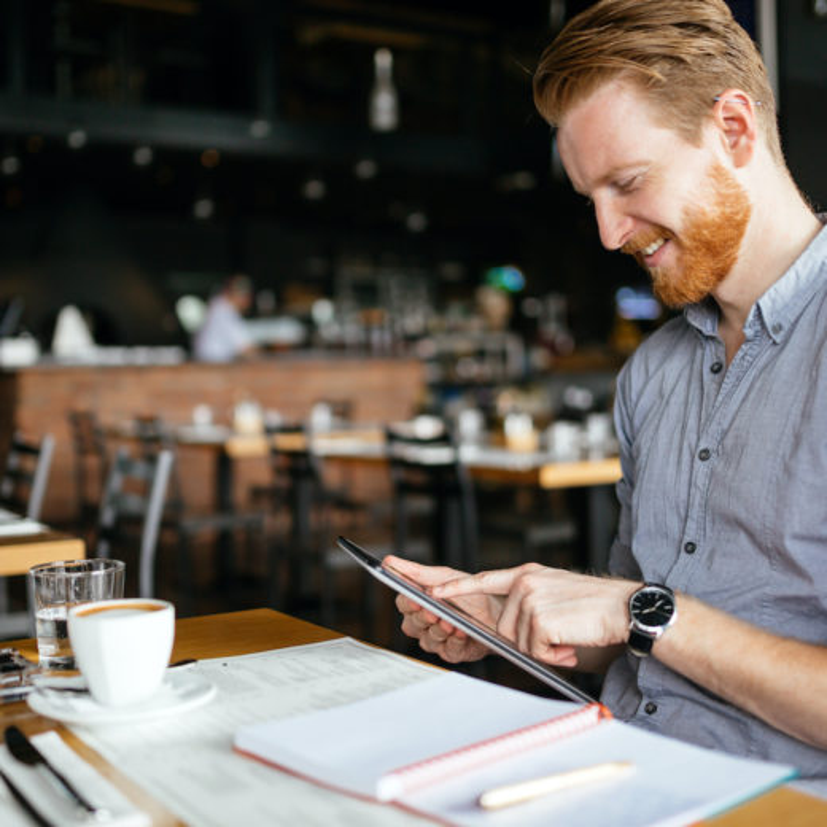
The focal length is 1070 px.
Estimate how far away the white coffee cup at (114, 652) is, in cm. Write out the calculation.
Edges: (121, 599), (121, 705)
Physical span parallel to the image plane ~ 9.3 cm
Apparent span = 705 - 599 = 106 px
Distance from the camera = focal length * physical span / apparent span = 1070 * 9.3 / 106 = 93.9 cm
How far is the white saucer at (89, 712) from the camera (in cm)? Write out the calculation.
Edges: (28, 706), (216, 688)
Physical span parallel to the image plane ~ 17.0 cm
Apparent span = sqrt((216 - 28)**2 + (706 - 688)**2) = 189 px
Distance from the camera = focal length * physical span / apparent span = 1070 * 17.0 / 189 = 96.2 cm
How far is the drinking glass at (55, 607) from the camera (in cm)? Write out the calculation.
Edges: (72, 560), (72, 669)
Physical span parallel to the image plane ~ 11.8 cm
Apparent span = 669 - 560 = 109 px
Distance from the camera = focal length * physical span / apparent span = 1070 * 11.8 / 109 = 115.8 cm
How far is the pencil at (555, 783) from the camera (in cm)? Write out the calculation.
Edges: (478, 804), (631, 764)
Physical span parallel to the image plane ~ 11.0 cm
Apparent span = sqrt((631 - 478)**2 + (804 - 764)**2) = 158 px
Distance from the camera = focal length * physical span / apparent span = 1070 * 11.0 / 158 = 74.5 cm
